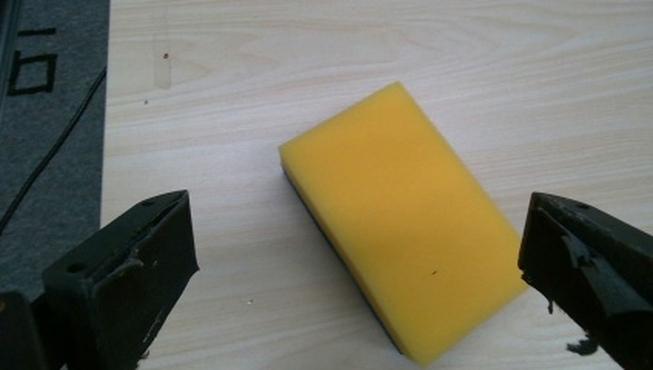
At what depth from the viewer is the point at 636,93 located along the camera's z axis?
0.218 m

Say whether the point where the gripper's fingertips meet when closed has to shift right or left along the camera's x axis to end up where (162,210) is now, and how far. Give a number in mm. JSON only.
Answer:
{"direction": "left", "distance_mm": 47}

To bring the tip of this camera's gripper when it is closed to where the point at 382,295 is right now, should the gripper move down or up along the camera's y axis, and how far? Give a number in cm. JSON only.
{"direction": "down", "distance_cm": 3.9}

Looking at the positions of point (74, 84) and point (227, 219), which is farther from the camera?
point (74, 84)

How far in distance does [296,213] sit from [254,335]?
64 mm

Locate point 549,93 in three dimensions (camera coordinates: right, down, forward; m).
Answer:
(0.144, -0.059, 0.214)

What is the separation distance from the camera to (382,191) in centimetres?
15.4

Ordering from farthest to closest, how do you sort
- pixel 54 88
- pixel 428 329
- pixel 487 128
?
pixel 54 88 → pixel 487 128 → pixel 428 329

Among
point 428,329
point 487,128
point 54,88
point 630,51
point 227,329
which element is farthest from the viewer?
point 54,88

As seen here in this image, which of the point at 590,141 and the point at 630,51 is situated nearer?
the point at 590,141

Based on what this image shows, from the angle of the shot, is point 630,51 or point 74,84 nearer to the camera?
point 630,51

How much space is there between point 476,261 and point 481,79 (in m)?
0.126

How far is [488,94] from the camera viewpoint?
8.34 inches

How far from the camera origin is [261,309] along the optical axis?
0.552 feet

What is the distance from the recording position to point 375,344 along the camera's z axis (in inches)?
6.53

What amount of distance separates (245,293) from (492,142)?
0.546ft

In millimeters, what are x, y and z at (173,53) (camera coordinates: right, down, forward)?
(-96, -83, 209)

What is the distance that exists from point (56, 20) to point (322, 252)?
1196 mm

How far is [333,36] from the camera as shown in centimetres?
21.7

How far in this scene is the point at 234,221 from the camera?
181 millimetres

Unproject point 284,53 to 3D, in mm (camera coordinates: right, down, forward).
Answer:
(-27, -84, 212)

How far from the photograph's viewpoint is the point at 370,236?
14.8 cm

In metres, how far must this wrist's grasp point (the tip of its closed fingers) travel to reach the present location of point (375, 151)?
0.054

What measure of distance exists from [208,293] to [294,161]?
0.081 meters

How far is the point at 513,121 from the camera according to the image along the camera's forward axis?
20.7 cm

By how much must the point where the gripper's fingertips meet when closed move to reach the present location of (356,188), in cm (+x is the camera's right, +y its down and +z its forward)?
(0.4, -0.6, 4.1)

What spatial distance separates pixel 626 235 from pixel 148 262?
0.096 m
